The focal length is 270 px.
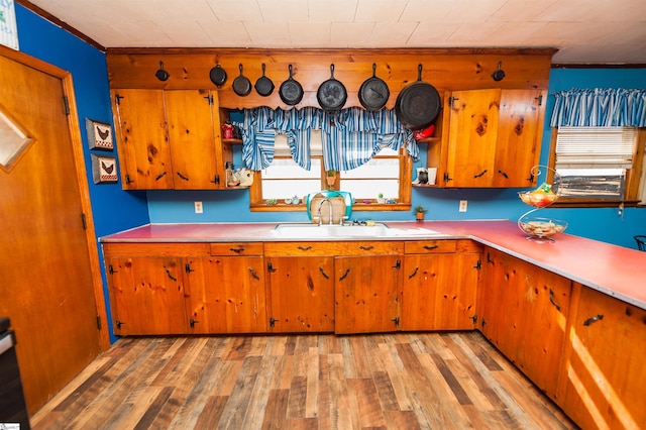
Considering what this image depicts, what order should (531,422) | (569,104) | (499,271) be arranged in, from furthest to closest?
(569,104)
(499,271)
(531,422)

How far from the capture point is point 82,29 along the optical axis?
1.93m

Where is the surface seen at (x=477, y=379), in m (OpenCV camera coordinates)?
(1.03, 1.09, 1.81)

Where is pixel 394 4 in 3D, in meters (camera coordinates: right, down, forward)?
(0.44, -1.30, 1.68)

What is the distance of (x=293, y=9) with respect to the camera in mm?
1728

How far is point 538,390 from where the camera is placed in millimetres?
1716

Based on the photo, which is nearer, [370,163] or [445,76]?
[445,76]

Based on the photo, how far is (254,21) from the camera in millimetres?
1860

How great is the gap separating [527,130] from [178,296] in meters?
3.18

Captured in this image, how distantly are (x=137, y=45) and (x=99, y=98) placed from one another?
520 millimetres

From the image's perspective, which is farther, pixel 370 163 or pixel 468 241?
pixel 370 163

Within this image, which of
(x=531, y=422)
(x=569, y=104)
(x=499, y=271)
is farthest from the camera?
(x=569, y=104)

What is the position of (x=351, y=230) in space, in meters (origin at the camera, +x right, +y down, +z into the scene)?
(0.28, 0.15, 2.65)

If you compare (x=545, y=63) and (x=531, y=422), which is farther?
(x=545, y=63)

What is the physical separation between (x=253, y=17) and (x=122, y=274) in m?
2.13

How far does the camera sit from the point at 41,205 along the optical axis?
166cm

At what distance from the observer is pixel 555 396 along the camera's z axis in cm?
156

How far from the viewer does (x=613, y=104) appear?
8.28ft

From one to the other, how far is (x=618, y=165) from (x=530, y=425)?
2.71m

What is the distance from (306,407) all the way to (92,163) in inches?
89.2

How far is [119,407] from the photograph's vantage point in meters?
1.62

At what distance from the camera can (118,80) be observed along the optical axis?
227cm

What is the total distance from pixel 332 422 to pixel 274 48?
2.68 meters
